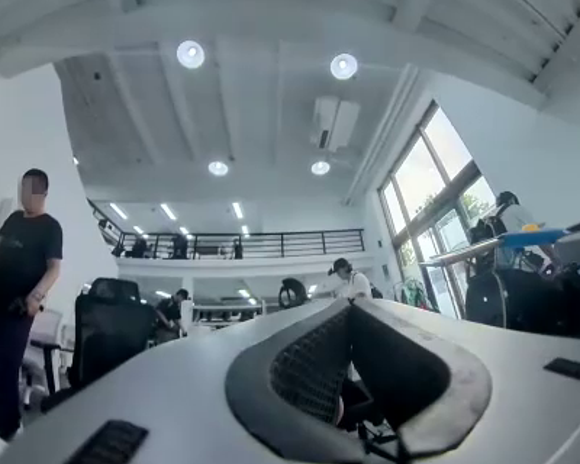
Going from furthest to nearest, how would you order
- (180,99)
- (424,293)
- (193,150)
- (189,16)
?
1. (193,150)
2. (180,99)
3. (424,293)
4. (189,16)

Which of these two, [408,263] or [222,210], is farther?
[222,210]

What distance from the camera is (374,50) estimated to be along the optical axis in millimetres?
1055

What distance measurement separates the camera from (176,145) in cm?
629.8

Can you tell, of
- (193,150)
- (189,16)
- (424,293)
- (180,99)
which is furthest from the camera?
(193,150)

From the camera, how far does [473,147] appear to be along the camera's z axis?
2.304 metres

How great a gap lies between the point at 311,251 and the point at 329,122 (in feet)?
12.225

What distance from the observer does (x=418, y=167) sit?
426.7 centimetres

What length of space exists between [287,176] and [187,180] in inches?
126.21

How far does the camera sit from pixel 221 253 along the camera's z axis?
268.23 inches

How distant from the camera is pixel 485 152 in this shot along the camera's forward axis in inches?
83.32

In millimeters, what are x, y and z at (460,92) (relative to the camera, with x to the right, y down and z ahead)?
(2638, -2208, 2336)

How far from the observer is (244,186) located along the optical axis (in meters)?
6.934

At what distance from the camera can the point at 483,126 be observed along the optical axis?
2053 mm

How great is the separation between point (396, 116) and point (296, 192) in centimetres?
381.6

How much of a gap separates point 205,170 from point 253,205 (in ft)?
6.242

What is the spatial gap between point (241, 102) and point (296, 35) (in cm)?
471.1

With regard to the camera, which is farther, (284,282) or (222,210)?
(222,210)

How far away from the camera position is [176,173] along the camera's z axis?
686.9 cm

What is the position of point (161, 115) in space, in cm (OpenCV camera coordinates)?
(-366.4, -297.7, 533.6)

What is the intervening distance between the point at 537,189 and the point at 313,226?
19.135ft

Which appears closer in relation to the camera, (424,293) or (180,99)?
(424,293)

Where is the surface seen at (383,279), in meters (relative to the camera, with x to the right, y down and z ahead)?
(2.507, 1.375, 5.697)
